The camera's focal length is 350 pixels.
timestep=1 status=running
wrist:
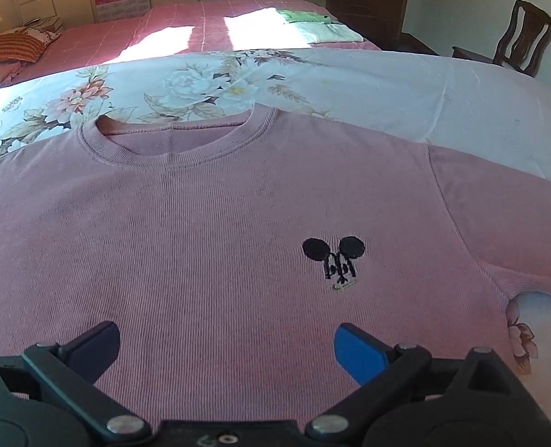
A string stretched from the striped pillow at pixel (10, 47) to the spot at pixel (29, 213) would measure 166.8 cm.
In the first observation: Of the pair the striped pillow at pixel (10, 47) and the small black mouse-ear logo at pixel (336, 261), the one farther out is the striped pillow.
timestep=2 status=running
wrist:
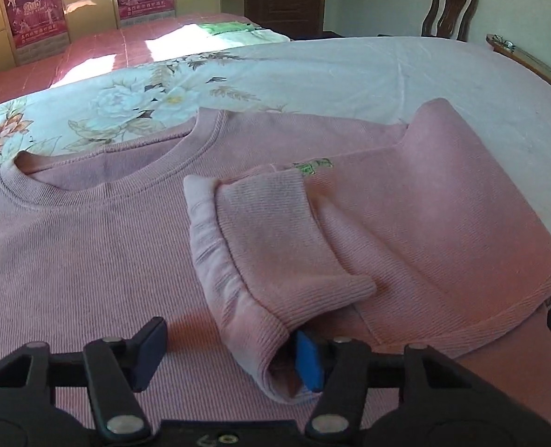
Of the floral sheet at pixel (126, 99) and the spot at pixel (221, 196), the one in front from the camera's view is the spot at pixel (221, 196).
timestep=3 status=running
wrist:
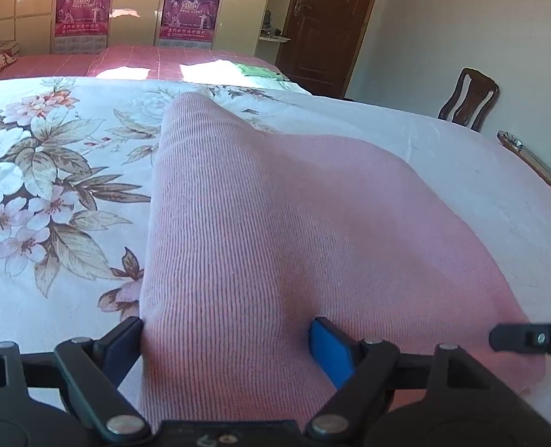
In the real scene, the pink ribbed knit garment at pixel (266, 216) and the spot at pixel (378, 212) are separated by 9.9 cm, point to point.
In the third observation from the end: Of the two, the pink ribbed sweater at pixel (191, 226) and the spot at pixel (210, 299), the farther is the pink ribbed sweater at pixel (191, 226).
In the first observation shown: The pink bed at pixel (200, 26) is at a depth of 130.6 cm.
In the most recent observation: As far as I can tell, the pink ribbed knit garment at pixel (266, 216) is 17.4 cm from the camera.
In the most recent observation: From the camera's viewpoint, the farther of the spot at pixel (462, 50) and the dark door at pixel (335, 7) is the dark door at pixel (335, 7).
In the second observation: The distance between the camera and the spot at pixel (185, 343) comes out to 15.4 cm.
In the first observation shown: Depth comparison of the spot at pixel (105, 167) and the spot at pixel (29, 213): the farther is the spot at pixel (105, 167).
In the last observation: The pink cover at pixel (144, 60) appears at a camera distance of 146.3 cm.
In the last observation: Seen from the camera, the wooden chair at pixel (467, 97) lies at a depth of 214.9 cm.
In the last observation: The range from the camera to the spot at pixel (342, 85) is 339.0 cm.
